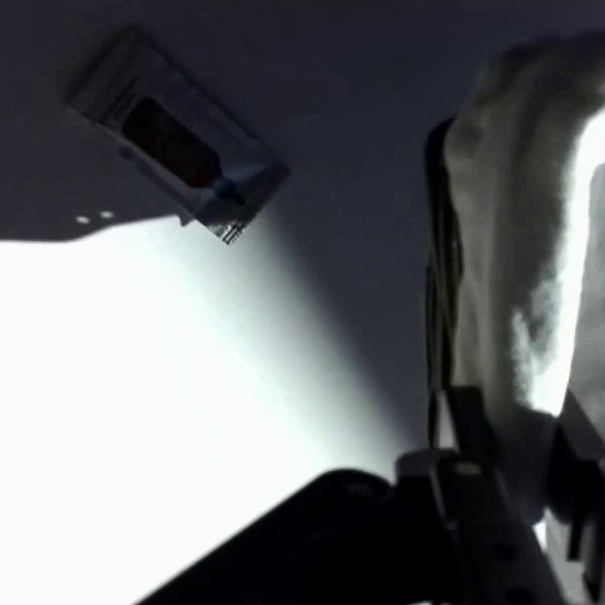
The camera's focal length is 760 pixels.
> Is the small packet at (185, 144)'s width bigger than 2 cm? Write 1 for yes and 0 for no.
1
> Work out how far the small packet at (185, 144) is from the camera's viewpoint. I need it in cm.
28 cm
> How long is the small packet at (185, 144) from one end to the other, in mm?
76 mm
